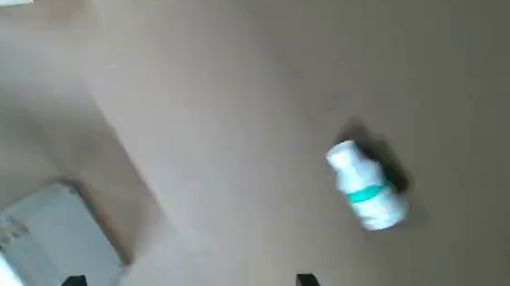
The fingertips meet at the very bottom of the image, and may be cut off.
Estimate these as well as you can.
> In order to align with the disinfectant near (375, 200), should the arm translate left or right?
right
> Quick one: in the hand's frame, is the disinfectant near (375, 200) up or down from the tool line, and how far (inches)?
0.9 in down
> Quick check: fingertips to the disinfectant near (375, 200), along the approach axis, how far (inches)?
8.9 in
